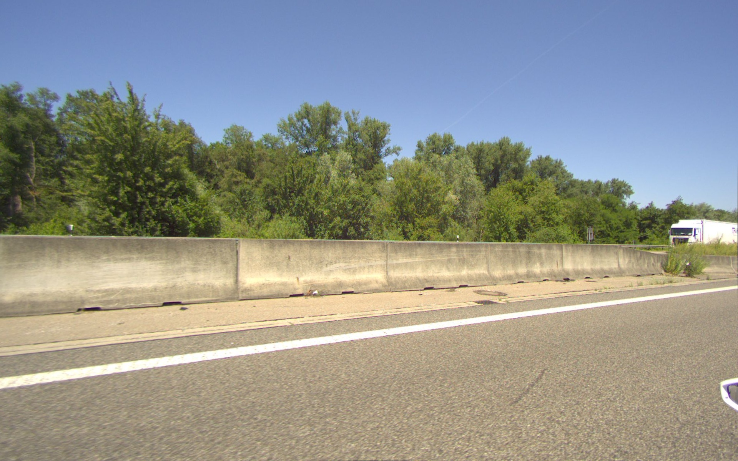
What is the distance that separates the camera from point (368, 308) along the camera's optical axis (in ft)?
23.2

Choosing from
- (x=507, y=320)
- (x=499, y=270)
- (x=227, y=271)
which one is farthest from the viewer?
(x=499, y=270)

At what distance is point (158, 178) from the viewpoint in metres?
24.2

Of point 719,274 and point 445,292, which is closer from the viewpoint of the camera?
point 445,292

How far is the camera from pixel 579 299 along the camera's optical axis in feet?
28.8

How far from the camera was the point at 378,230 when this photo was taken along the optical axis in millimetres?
38712

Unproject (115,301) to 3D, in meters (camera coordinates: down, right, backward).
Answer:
(1.09, -4.26, -6.30)

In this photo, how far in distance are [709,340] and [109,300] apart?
932cm

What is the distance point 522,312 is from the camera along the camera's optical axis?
23.0 ft

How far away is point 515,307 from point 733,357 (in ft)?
10.5

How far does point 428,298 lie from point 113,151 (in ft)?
78.3

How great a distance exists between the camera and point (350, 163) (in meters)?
46.0

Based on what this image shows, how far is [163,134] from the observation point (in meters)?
24.5

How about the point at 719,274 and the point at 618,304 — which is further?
the point at 719,274

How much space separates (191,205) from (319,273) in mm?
19710

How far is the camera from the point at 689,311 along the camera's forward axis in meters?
7.55

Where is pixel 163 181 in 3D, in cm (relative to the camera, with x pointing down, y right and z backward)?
(-329, -1382, -2511)

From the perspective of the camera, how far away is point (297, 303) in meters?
7.13

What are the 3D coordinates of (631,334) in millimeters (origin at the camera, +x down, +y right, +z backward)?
(1459, 3910, -5691)

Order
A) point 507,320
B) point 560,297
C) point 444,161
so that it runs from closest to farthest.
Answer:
point 507,320
point 560,297
point 444,161

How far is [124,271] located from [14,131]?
57.0m

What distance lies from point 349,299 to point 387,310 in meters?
1.19
